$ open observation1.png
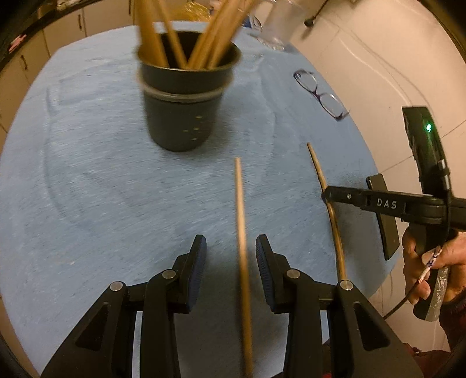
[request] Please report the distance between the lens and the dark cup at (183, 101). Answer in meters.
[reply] Approximately 0.115 metres
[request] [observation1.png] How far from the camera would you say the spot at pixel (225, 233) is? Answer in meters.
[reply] Approximately 0.164 metres
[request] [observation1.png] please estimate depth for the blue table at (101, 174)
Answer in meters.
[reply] Approximately 0.146 metres
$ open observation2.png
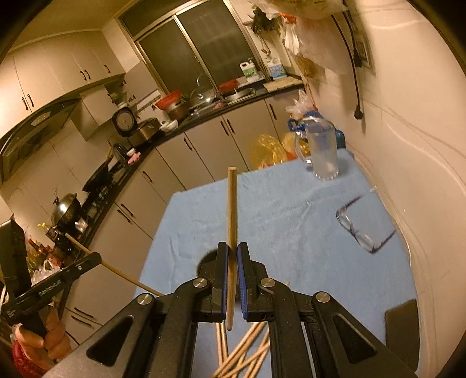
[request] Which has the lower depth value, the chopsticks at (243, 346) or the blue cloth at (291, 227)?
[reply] The chopsticks
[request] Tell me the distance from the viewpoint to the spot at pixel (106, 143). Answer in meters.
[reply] Approximately 1.543 metres
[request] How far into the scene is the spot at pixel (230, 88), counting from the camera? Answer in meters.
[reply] Approximately 1.587 metres
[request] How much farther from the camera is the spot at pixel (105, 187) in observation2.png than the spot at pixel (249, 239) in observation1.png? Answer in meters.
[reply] 1.046 metres
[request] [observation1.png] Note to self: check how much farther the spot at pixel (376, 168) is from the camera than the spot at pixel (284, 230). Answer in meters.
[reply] Approximately 0.111 metres
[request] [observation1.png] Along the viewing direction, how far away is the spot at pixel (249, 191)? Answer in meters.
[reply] Approximately 0.186 metres
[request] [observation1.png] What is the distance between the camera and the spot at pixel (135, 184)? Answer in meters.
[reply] Approximately 0.155 metres
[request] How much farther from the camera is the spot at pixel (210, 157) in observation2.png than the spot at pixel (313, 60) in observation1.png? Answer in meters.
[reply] 1.149 metres
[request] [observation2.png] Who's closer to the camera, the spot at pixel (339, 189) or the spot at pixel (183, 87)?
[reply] The spot at pixel (339, 189)
